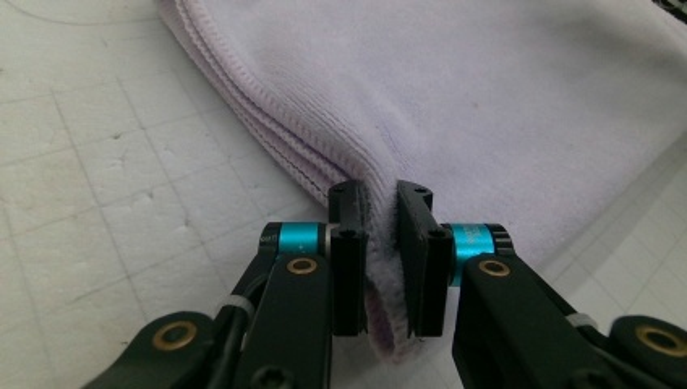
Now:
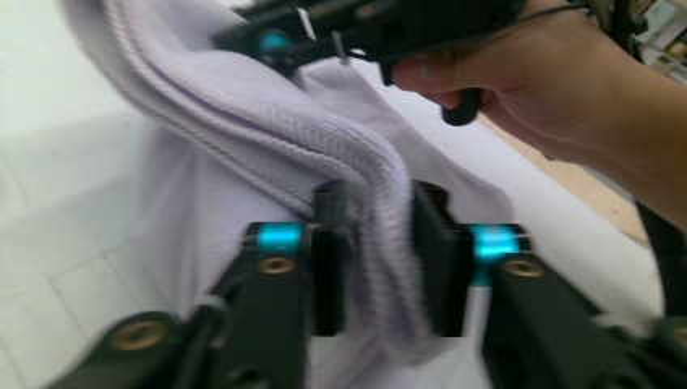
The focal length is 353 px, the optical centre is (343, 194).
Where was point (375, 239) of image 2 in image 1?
moved
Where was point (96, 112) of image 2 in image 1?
out of view
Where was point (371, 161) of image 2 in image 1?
moved
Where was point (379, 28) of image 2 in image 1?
out of view
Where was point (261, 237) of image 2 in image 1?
on the gripper
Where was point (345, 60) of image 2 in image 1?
out of view
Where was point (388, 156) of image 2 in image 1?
moved
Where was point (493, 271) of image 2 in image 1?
on the gripper
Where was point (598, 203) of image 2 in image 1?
out of view
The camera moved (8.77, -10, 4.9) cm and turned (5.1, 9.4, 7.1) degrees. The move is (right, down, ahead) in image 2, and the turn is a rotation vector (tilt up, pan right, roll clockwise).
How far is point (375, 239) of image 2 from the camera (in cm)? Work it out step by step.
In image 1: it moved, so can't triangulate
Depth ≈ 9.6 cm
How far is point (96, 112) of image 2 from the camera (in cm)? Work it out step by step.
In image 1: out of view, so can't triangulate
Depth ≈ 20.0 cm
